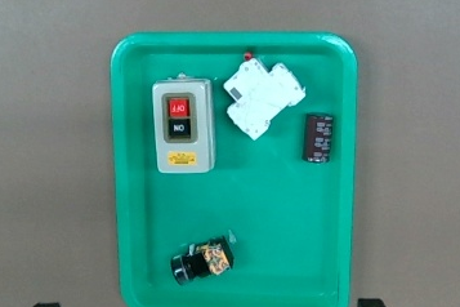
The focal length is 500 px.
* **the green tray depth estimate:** 0.57 m
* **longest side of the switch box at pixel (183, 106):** 0.10 m
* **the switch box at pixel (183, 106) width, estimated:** 0.06 m
